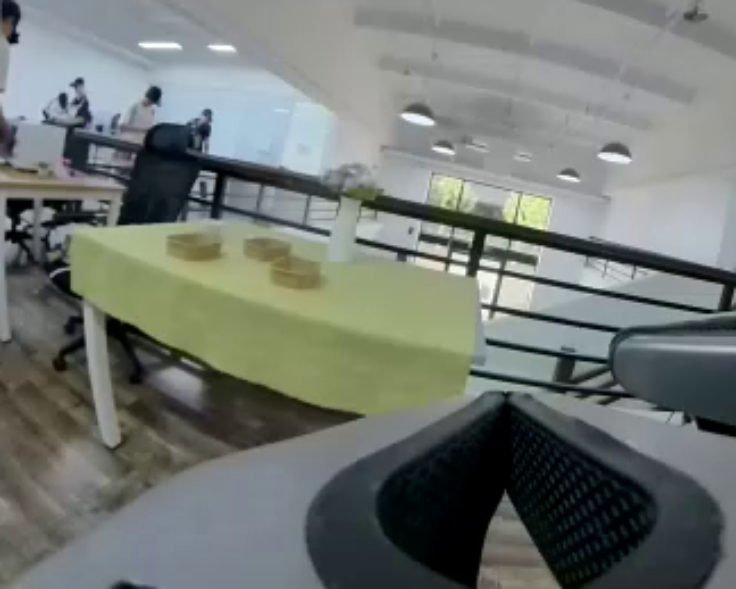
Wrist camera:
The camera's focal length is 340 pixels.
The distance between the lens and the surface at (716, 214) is 290 cm.
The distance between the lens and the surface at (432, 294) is 111 cm.
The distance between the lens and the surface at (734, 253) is 279 cm.
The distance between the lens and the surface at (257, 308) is 83 cm.
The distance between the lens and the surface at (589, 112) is 413 cm.
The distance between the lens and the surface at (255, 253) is 114 cm.
